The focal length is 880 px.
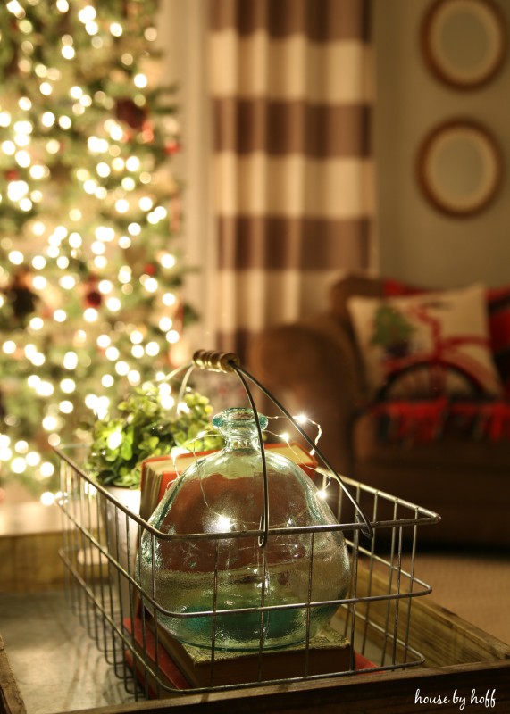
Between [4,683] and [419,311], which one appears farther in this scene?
[419,311]

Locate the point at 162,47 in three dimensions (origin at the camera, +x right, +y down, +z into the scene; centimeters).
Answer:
(-40, -134, 381)

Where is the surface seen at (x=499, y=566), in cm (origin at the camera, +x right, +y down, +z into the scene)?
(73, 62, 262)

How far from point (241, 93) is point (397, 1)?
0.95 metres

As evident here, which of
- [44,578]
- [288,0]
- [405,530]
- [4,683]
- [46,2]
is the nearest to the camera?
[4,683]

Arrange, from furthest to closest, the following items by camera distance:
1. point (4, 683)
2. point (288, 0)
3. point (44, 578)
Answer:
1. point (288, 0)
2. point (44, 578)
3. point (4, 683)

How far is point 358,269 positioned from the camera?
3.91m

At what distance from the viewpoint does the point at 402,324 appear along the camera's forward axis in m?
3.17

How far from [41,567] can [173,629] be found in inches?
21.9

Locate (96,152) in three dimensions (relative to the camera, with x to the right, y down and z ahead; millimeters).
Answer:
(-568, -737, 3174)

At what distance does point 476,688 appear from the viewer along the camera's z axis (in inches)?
29.4

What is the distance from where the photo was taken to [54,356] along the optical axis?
10.3ft

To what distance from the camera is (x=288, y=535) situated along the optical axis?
775mm

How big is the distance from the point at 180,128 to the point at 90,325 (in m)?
1.09

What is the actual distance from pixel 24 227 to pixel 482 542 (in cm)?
187

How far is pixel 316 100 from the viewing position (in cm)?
389

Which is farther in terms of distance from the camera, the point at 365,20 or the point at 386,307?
the point at 365,20

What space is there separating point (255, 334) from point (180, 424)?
2.64m

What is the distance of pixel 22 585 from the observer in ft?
4.23

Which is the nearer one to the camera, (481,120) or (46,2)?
(46,2)

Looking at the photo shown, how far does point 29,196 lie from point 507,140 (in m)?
2.32

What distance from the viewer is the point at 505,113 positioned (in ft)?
13.7

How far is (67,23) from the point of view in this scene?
316 cm
